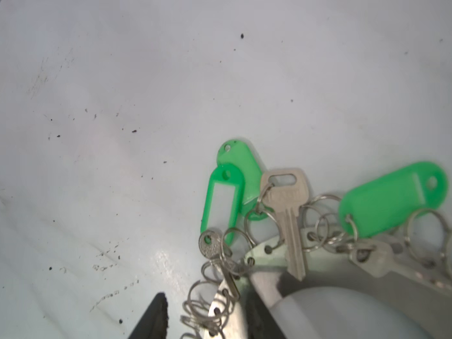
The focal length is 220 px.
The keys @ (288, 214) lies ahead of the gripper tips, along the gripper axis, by 0.04 m.
